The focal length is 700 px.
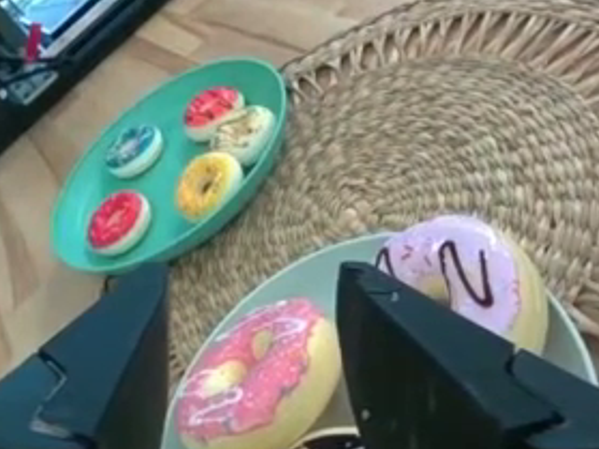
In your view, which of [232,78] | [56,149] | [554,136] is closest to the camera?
[554,136]

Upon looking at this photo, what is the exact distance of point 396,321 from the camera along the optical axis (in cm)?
9.0

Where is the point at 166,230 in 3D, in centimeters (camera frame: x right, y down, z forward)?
(-9.0, 0.4, 46.0)

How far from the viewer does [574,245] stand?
0.32 metres

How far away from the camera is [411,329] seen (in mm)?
87

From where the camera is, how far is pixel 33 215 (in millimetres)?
595

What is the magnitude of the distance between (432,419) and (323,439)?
19.7 centimetres

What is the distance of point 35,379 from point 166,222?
1.334 feet

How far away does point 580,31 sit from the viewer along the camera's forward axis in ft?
1.32

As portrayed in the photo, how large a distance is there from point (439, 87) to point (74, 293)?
282 millimetres

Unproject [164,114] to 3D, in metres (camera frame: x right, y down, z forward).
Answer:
(-0.109, -0.088, 0.548)

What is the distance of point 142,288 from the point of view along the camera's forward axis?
9.4 centimetres

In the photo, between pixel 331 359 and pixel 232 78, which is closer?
pixel 331 359

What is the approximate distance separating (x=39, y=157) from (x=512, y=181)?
48.3 centimetres

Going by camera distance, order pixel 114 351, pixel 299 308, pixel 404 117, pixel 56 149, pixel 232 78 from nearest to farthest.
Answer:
pixel 114 351
pixel 299 308
pixel 404 117
pixel 232 78
pixel 56 149

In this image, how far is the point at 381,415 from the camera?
98 millimetres

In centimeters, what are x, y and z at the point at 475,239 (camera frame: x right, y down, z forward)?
(6.5, 0.5, 27.6)

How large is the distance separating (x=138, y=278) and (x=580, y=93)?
0.33m

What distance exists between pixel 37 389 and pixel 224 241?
0.37 metres

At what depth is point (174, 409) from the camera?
0.31 m

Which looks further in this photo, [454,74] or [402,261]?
[454,74]

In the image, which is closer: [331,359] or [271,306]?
[331,359]

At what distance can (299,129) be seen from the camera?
47.0cm
